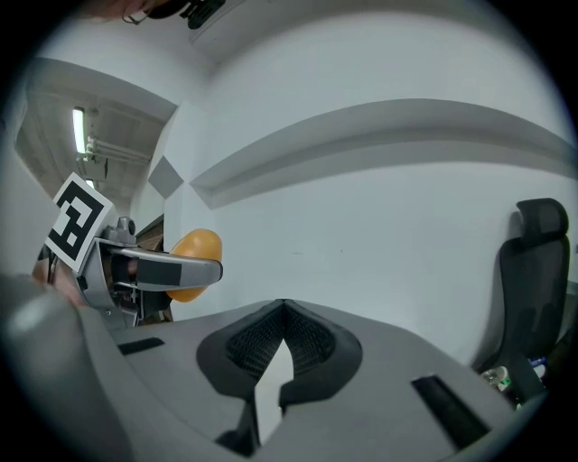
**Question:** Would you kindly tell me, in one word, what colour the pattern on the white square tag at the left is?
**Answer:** Black

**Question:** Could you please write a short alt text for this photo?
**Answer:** A fisheye view from a gripper shows a white-walled room with a black chair on the right and another gripper on the left.

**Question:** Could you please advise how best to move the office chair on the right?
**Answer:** Hold it firmly by the backrest and move it slowly.

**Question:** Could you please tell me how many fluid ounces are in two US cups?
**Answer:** 16 US fluid ounces

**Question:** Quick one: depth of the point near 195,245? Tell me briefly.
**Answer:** Maybe 5.0 inches.

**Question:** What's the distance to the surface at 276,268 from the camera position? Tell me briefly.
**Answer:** I'd say 22.1 inches.

